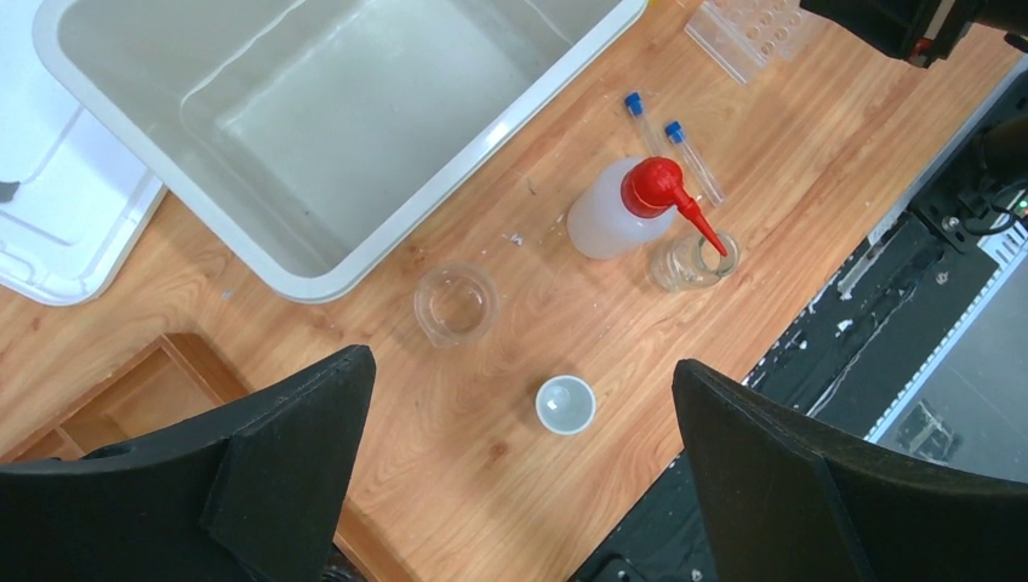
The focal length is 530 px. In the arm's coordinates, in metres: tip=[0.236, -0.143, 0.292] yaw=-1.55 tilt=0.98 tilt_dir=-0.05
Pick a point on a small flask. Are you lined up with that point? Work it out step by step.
Small flask: at (690, 266)
Going straight down, the gripper lands at: (488, 353)
Error right in the image: about 0.150 m
Error up in the image: about 0.069 m
Image right, in the arm's axes = (cos(yaw), sin(yaw)) = (cos(-1.55), sin(-1.55)) = (0.021, -1.000)
Image up, in the arm's axes = (-sin(yaw), cos(yaw)) = (1.000, 0.021)
Move = error right * image right + error up * image up = 0.150 * (0.021, -1.000) + 0.069 * (1.000, 0.021) = (0.072, -0.149) m
Target = tip + move = (0.236, -0.143) + (0.072, -0.149) = (0.308, -0.292) m
Length of the move = sqrt(0.072^2 + (-0.149)^2) = 0.165 m
Lined up (within 0.02 m)? 0.165 >= 0.02, so no
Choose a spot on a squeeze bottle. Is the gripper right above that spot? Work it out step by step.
Squeeze bottle: at (618, 217)
Going straight down, the gripper lands at: (488, 353)
Error right in the image: about 0.079 m
Error up in the image: about 0.089 m
Image right, in the arm's axes = (cos(yaw), sin(yaw)) = (cos(-1.55), sin(-1.55)) = (0.021, -1.000)
Image up, in the arm's axes = (-sin(yaw), cos(yaw)) = (1.000, 0.021)
Move = error right * image right + error up * image up = 0.079 * (0.021, -1.000) + 0.089 * (1.000, 0.021) = (0.091, -0.077) m
Target = tip + move = (0.236, -0.143) + (0.091, -0.077) = (0.327, -0.220) m
Length of the move = sqrt(0.091^2 + (-0.077)^2) = 0.119 m
Lined up (within 0.02 m)? 0.119 >= 0.02, so no
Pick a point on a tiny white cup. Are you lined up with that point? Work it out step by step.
Tiny white cup: at (565, 399)
Going straight down, the gripper lands at: (488, 353)
Error right in the image: about 0.060 m
Error up in the image: about -0.034 m
Image right, in the arm's axes = (cos(yaw), sin(yaw)) = (cos(-1.55), sin(-1.55)) = (0.021, -1.000)
Image up, in the arm's axes = (-sin(yaw), cos(yaw)) = (1.000, 0.021)
Move = error right * image right + error up * image up = 0.060 * (0.021, -1.000) + (-0.034) * (1.000, 0.021) = (-0.033, -0.061) m
Target = tip + move = (0.236, -0.143) + (-0.033, -0.061) = (0.203, -0.204) m
Length of the move = sqrt((-0.033)^2 + (-0.061)^2) = 0.069 m
Lined up (within 0.02 m)? 0.069 >= 0.02, so no
